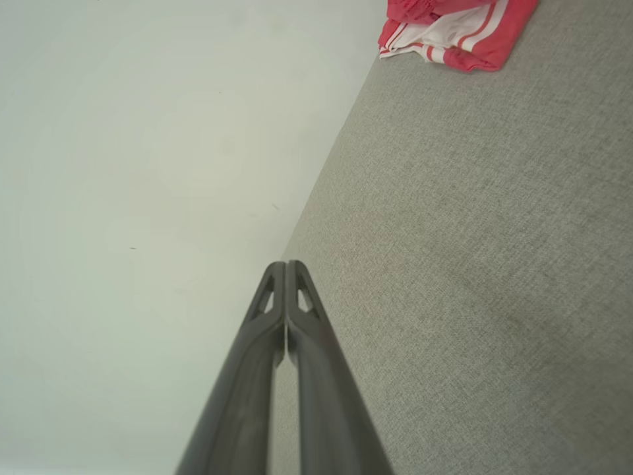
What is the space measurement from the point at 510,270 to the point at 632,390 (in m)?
0.068

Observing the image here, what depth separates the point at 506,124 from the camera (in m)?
0.202

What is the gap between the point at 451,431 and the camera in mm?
163

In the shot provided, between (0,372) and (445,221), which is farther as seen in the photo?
(0,372)

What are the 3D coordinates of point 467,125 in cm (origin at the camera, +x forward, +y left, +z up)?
(23.1, -10.3, 7.6)

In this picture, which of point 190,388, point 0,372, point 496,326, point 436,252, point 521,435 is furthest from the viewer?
point 190,388

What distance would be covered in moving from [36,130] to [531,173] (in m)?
0.585

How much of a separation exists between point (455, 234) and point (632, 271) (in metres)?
0.090

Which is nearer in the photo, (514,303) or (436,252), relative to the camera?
(514,303)

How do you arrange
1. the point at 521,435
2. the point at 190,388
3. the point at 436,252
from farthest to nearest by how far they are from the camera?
the point at 190,388, the point at 436,252, the point at 521,435

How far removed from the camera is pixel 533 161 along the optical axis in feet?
0.579

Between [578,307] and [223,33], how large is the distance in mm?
564

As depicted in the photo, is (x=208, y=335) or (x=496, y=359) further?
(x=208, y=335)

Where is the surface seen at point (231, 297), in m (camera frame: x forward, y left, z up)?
(0.678, 0.183, -0.130)

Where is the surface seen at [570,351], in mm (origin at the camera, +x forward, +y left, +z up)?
(133, -105, -47)

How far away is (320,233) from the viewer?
1.400 feet

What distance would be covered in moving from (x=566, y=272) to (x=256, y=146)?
0.531 metres

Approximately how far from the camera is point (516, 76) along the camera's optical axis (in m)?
0.206

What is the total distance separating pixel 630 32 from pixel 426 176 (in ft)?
0.424

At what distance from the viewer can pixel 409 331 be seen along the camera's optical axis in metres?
0.211

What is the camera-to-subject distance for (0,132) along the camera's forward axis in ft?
1.386

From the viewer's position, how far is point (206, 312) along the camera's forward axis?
0.656m

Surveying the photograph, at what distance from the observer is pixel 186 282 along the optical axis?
0.611m
